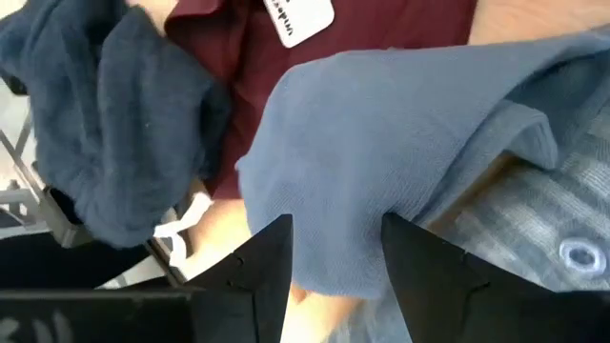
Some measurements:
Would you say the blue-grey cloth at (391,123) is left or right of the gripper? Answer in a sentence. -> For alignment with the blue-grey cloth at (391,123), the direction of travel is right.
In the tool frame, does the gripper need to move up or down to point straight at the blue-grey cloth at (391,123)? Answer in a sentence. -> In the end effector's frame, the vertical direction toward the blue-grey cloth at (391,123) is up.
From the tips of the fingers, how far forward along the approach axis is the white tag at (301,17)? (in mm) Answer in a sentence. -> The approach-axis offset between the TCP and the white tag at (301,17) is 89 mm.
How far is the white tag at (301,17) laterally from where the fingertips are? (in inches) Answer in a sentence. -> The lateral move that lines the hand up with the white tag at (301,17) is 0.5 in to the left.
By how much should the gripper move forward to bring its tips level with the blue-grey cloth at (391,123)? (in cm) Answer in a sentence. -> The fingertips would draw even with the blue-grey cloth at (391,123) after a forward move of 1.0 cm.
